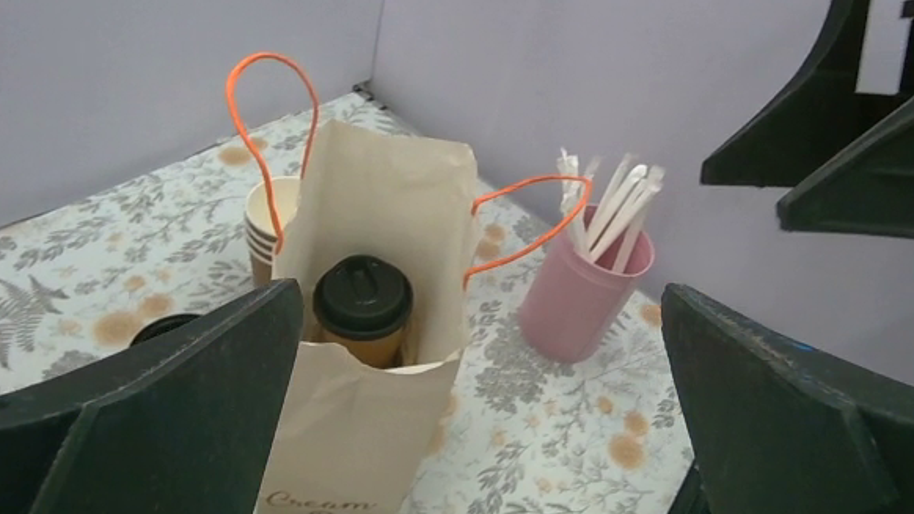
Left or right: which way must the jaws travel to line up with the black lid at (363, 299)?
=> Left.
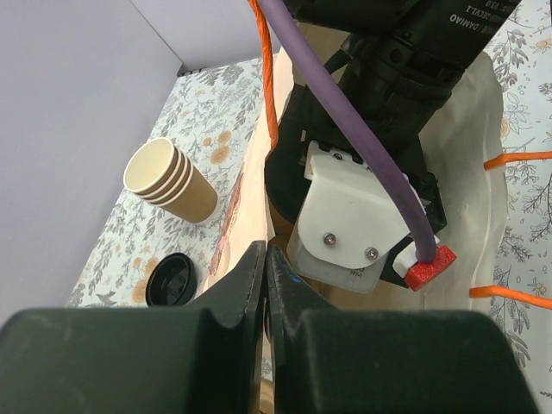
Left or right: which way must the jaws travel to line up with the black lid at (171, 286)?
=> Left.
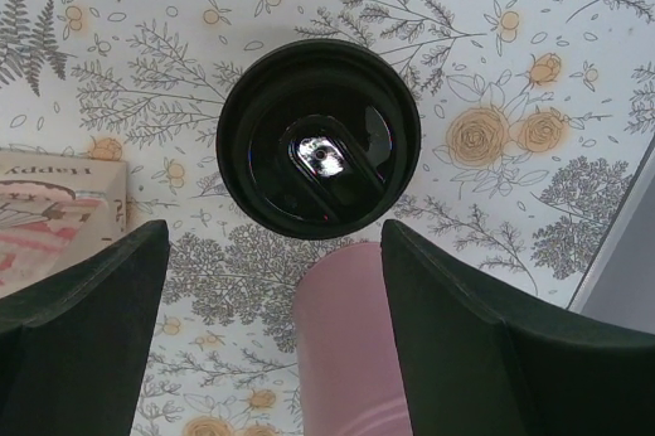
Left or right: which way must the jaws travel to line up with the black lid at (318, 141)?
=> Right.
